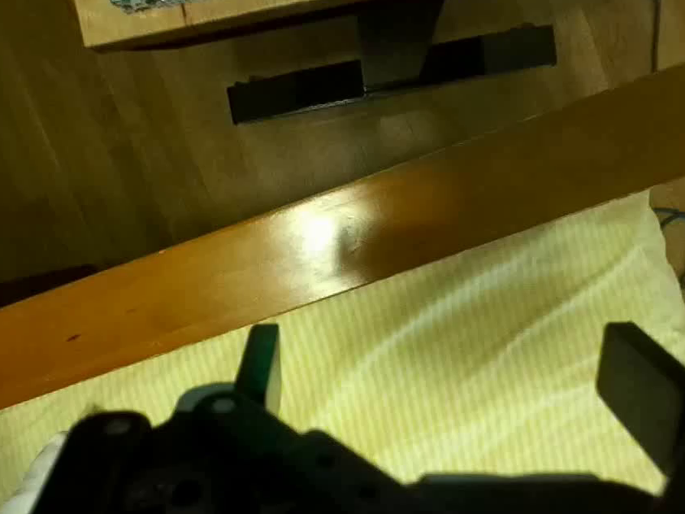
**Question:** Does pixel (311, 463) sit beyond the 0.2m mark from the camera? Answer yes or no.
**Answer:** No

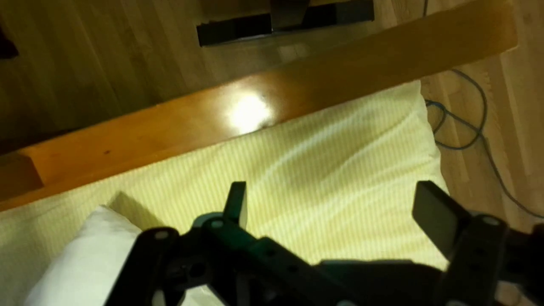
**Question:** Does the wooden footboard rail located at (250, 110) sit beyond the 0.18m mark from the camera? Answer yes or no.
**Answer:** Yes

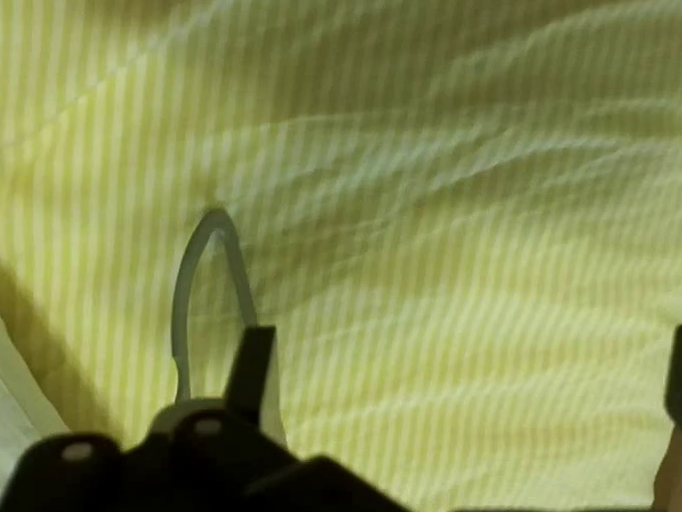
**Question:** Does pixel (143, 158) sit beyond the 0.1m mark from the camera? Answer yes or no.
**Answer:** Yes

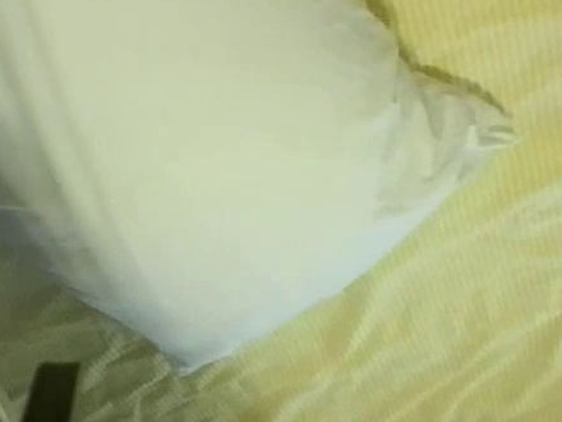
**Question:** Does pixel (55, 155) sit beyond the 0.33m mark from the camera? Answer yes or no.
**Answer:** Yes

